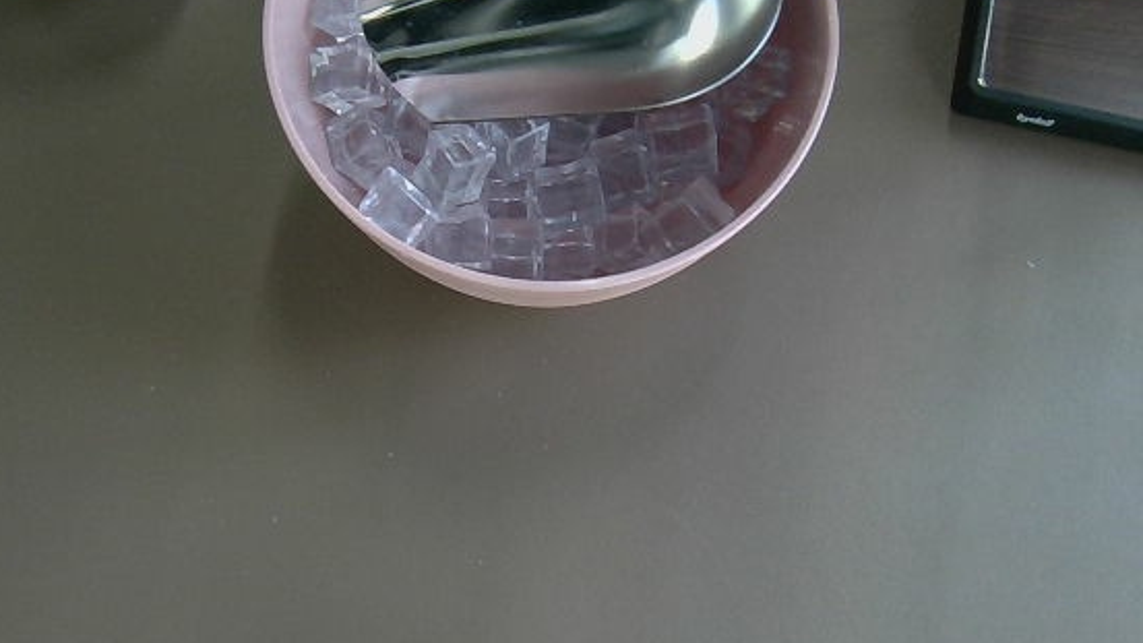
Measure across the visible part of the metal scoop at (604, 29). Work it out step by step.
True size ~ 14.5 cm
Edge pixels: (364, 29), (771, 29)
Size in the image = 771 - 364 = 407 px
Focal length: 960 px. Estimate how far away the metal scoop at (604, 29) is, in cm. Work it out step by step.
Depth = focal length * true size / size in the image = 960 * 14.5 / 407 = 34.2 cm
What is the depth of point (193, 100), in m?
0.433
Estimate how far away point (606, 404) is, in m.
0.403
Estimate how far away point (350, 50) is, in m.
0.355
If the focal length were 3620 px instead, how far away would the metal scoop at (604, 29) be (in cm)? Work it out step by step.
Depth = focal length * true size / size in the image = 3620 * 14.5 / 407 = 129.0 cm
